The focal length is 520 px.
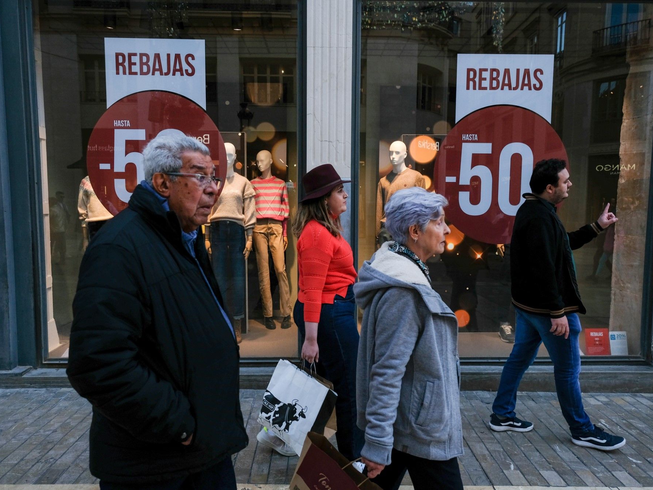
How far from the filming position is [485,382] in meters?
4.91

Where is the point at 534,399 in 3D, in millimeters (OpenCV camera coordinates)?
(1913, 1413, 4724)

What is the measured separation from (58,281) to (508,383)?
4.48 m

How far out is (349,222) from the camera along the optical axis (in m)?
4.86

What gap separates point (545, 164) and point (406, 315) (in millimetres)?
2224

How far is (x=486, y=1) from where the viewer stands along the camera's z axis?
5.09 metres

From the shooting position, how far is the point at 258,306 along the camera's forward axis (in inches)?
220

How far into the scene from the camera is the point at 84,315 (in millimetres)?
1564

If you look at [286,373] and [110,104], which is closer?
[286,373]

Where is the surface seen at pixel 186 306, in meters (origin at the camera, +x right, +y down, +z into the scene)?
(-0.48, 0.21, 1.75)

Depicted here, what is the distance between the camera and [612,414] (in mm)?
4372

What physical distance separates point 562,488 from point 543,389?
1.82 m

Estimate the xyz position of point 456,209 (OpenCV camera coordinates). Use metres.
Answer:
(1.35, -0.37, 5.34)

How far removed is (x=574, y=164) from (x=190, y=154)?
4666 mm

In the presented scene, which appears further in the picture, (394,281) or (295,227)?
(295,227)

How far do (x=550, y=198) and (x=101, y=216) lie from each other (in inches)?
165

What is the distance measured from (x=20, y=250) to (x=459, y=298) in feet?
14.5

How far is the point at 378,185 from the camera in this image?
548 centimetres

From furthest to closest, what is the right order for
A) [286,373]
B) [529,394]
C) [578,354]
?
[529,394]
[578,354]
[286,373]

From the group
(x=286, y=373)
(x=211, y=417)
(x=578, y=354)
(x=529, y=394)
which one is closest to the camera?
(x=211, y=417)

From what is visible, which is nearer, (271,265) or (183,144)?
(183,144)

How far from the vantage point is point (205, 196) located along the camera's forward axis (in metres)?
1.93

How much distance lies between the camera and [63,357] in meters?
5.16
